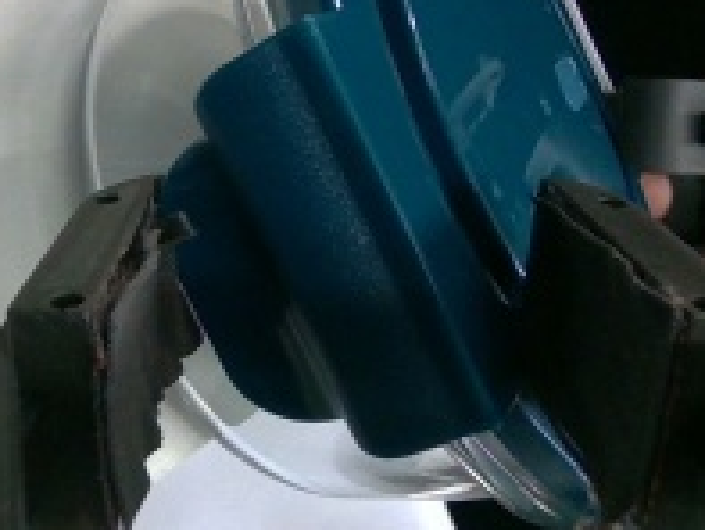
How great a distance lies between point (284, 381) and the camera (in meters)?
0.121

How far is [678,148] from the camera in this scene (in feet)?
0.675

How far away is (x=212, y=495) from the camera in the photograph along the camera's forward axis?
0.415m

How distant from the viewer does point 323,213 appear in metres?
0.099

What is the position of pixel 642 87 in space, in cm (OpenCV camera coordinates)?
(7.4, -4.6, 20.4)

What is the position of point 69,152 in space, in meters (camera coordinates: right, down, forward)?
(-0.143, -0.057, 0.377)

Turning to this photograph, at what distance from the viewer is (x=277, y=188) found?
0.100m

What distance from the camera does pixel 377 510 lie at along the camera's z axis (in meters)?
0.534

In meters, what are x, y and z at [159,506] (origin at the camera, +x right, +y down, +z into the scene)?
(-0.096, 0.118, 0.382)

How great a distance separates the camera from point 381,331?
0.324 feet

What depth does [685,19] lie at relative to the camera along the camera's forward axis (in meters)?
1.041

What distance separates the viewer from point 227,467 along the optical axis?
1.414 feet
